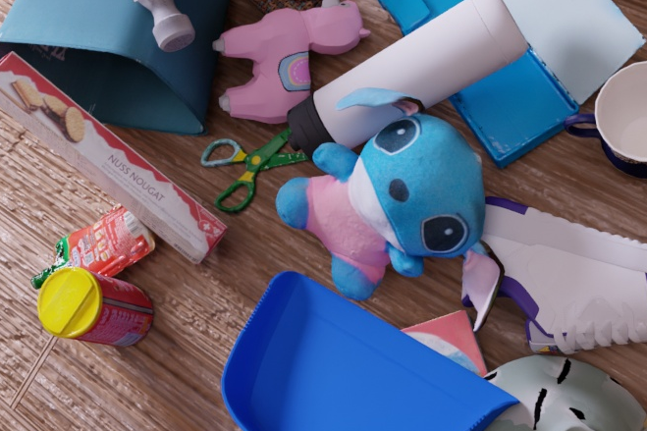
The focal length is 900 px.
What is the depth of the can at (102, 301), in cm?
89.1
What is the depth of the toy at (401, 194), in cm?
78.6
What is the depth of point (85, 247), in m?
0.938
